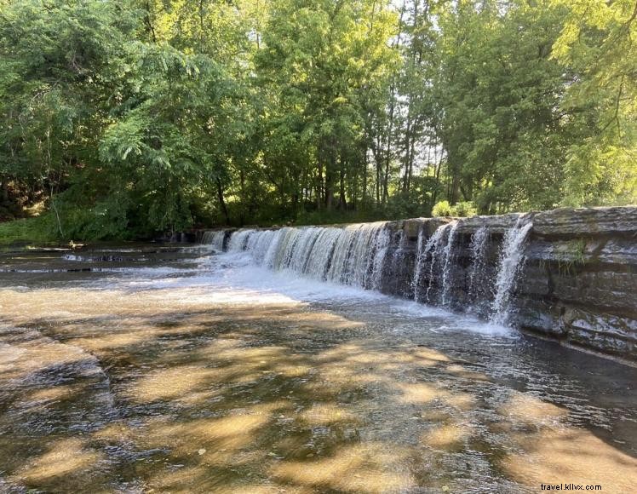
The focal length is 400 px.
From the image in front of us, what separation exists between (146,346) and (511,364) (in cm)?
401

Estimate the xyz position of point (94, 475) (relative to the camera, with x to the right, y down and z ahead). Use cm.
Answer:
(-122, 124, 216)

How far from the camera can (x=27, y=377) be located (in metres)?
3.51

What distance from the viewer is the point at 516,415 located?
2.98 m

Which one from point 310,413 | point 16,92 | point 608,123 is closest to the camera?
point 310,413

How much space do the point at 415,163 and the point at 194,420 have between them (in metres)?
21.6

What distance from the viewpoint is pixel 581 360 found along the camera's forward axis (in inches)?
176

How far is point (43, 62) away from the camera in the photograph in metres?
14.4

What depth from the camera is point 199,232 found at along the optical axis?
822 inches

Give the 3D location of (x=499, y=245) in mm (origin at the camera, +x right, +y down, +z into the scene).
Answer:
(2854, -20, 6262)

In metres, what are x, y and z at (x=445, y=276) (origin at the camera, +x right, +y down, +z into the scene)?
(2.30, 0.53, 7.18)

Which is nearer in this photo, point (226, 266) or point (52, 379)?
point (52, 379)

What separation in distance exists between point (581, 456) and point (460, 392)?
1.04 m

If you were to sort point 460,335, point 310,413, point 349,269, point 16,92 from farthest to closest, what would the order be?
1. point 16,92
2. point 349,269
3. point 460,335
4. point 310,413

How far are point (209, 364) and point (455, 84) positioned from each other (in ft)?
51.5

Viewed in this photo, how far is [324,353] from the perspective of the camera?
4402 mm

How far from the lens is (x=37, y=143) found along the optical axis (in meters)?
17.3

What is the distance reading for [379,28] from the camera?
1961cm

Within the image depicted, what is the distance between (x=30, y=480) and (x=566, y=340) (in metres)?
5.55

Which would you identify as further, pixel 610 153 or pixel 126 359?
pixel 610 153

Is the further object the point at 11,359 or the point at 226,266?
the point at 226,266

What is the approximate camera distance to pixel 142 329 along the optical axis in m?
5.30

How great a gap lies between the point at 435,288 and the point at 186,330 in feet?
14.7
